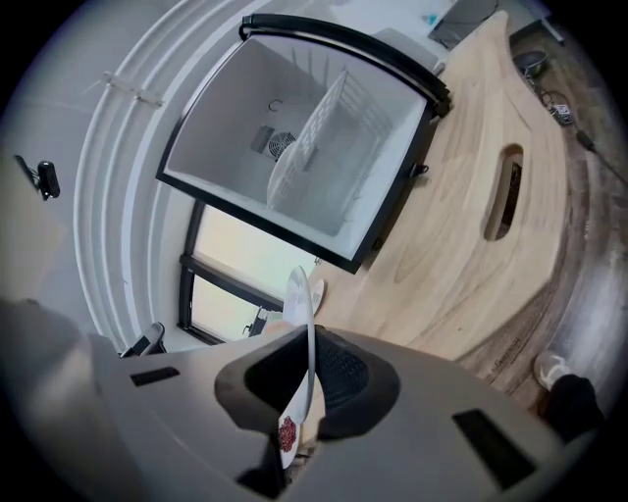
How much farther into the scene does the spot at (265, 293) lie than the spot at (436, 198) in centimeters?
104.8 centimeters

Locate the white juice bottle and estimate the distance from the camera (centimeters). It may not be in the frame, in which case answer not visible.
not visible

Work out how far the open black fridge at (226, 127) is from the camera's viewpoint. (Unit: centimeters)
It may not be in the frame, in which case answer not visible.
28.4 centimeters

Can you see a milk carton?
no

